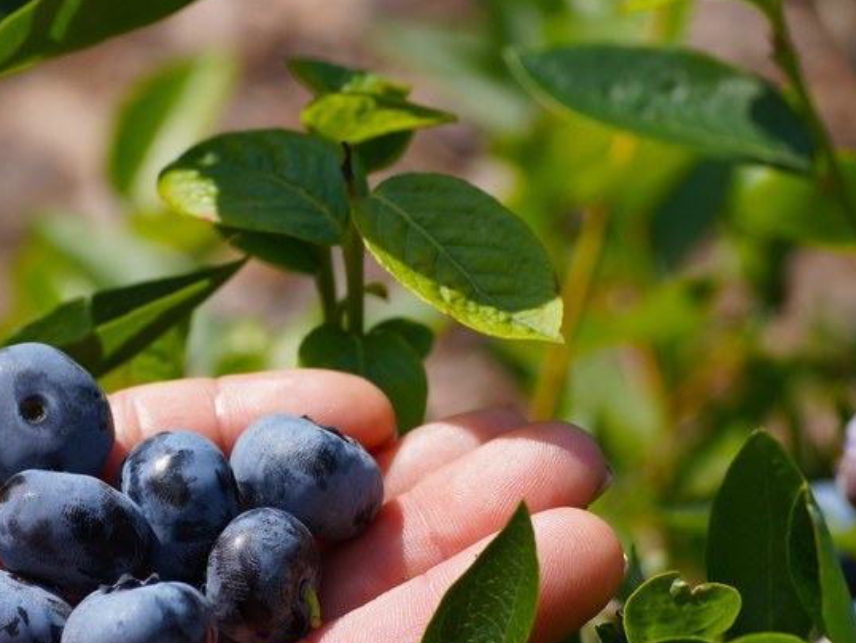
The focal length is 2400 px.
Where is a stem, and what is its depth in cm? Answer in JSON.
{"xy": [829, 153], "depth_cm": 29.8}
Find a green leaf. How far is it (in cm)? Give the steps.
Location: (672, 99)
Edges: (508, 58), (809, 136)
Span in the image = √((809 - 508)² + (136 - 58)²) = 311 px
Real span ≈ 3.8 cm
Distance from the camera = focal length · real span / span in the image = 2400 · 3.8 / 311 = 29.3 cm
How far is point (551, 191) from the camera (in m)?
0.35
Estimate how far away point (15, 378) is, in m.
0.26
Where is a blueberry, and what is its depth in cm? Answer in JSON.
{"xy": [67, 532], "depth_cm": 25.2}
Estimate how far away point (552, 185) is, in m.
0.35
